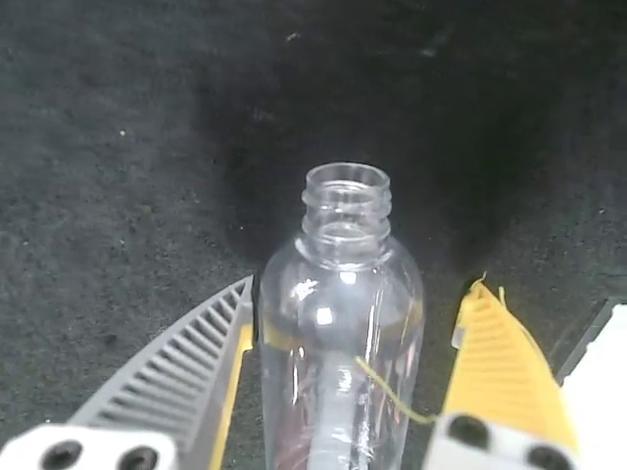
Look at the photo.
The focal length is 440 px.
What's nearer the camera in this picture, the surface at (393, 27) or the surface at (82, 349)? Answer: surface at (393, 27)
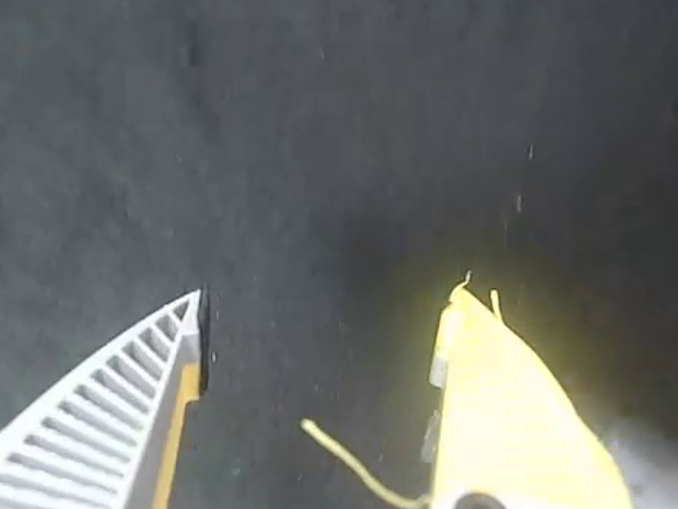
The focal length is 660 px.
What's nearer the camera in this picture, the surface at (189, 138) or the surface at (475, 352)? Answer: surface at (475, 352)
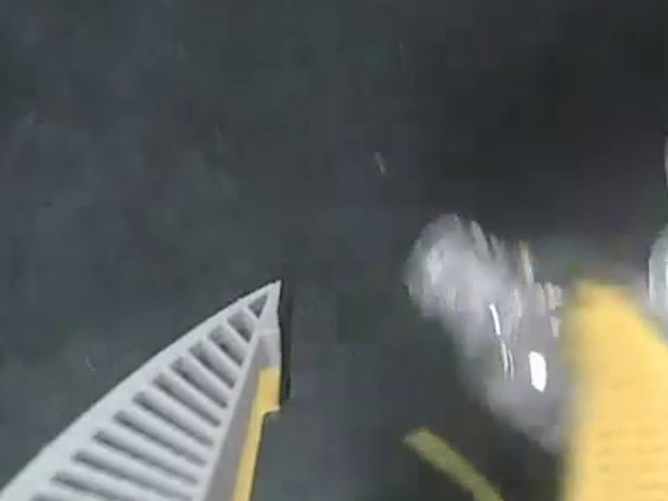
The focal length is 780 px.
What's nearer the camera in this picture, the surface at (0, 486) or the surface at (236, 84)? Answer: surface at (236, 84)
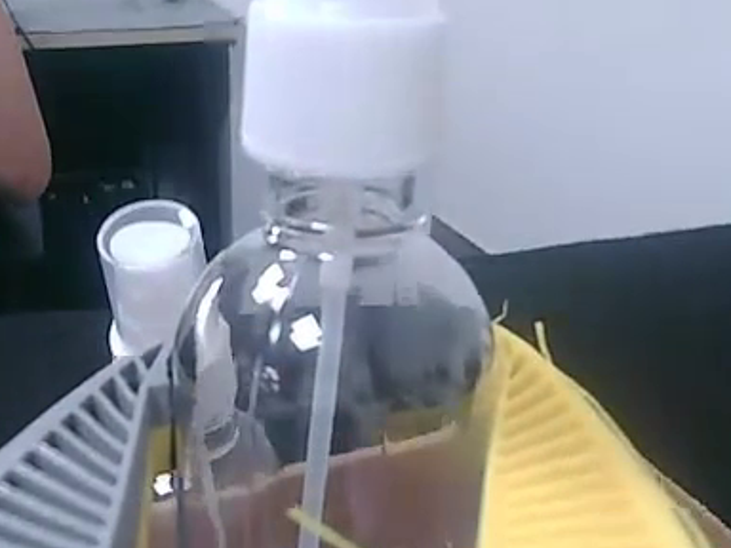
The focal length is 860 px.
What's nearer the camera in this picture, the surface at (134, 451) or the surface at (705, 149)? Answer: surface at (134, 451)
